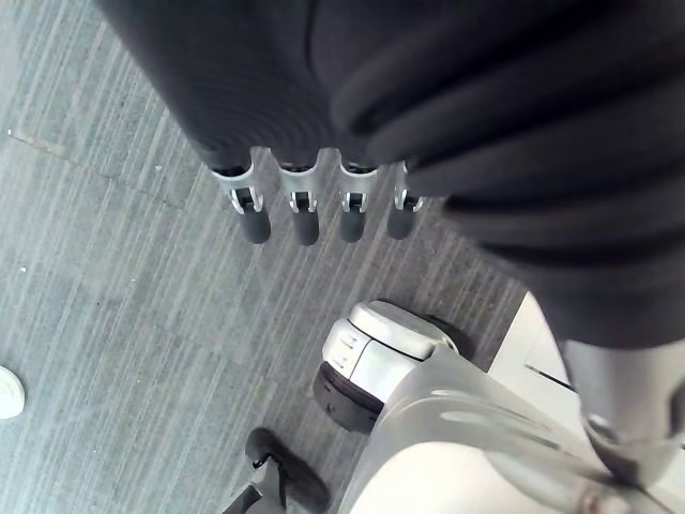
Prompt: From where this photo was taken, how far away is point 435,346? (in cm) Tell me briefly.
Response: The z-distance from the camera to point 435,346 is 27.5cm.

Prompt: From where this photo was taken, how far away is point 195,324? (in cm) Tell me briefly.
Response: The z-distance from the camera to point 195,324 is 59.6cm.

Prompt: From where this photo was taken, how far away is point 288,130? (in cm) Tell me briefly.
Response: The z-distance from the camera to point 288,130 is 8.2cm.

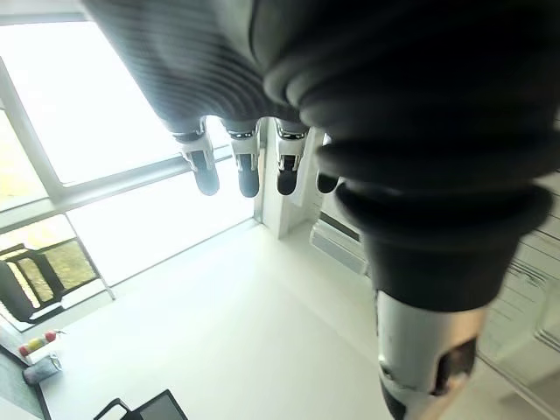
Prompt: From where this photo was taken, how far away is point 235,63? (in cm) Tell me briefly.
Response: The z-distance from the camera to point 235,63 is 7.0cm.

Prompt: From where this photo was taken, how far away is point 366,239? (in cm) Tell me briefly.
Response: The z-distance from the camera to point 366,239 is 6.0cm.

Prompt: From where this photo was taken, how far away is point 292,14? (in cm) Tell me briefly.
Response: The z-distance from the camera to point 292,14 is 4.9cm.

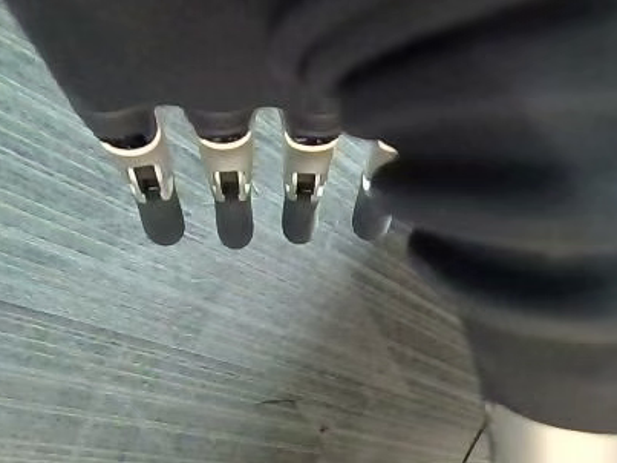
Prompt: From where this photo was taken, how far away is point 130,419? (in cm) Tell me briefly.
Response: The z-distance from the camera to point 130,419 is 69.5cm.

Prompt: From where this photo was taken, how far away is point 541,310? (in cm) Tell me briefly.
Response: The z-distance from the camera to point 541,310 is 6.5cm.

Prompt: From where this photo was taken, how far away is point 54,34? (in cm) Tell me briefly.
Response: The z-distance from the camera to point 54,34 is 7.7cm.

